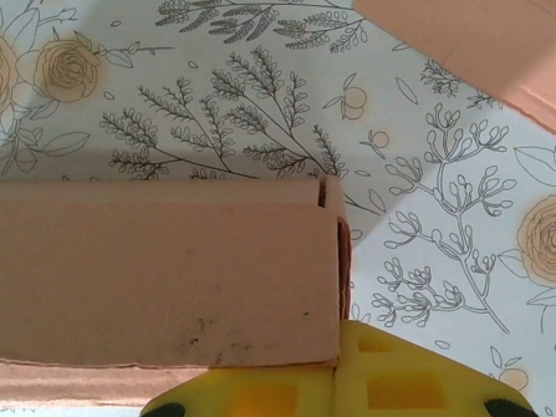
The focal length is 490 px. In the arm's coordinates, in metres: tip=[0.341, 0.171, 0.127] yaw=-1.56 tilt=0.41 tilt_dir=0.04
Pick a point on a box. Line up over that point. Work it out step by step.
Box: at (76, 294)
Spot straight below the gripper: (332, 240)
Offset right in the picture ~ -0.049 m
Offset up in the picture ~ 0.013 m (measured in the arm's xy plane; from this camera angle, the point appears below the landing spot)
Picture right, in the arm's axes = (cos(yaw), sin(yaw)) = (cos(-1.56), sin(-1.56)) = (0.011, -1.000)
Picture up, in the arm's axes = (-sin(yaw), cos(yaw)) = (1.000, 0.011)
Move = offset right * picture right + offset up * picture up = -0.049 * (0.011, -1.000) + 0.013 * (1.000, 0.011) = (0.012, 0.049) m
Target = tip + move = (0.341, 0.171) + (0.012, 0.049) = (0.353, 0.220) m
Distance to move = sqrt(0.012**2 + 0.049**2) = 0.050 m
Lined up already (within 0.02 m)? 0.050 >= 0.02, so no
